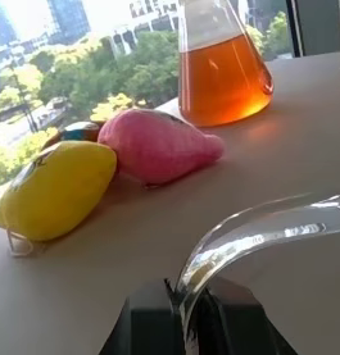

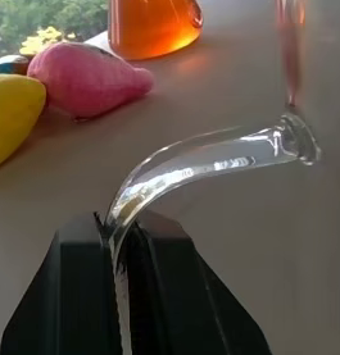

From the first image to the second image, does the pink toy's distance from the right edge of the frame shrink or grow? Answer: Grow
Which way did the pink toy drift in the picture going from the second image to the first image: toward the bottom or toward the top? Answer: Toward the bottom
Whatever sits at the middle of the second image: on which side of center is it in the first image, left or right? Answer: Right
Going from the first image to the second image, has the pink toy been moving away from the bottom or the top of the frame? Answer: The bottom
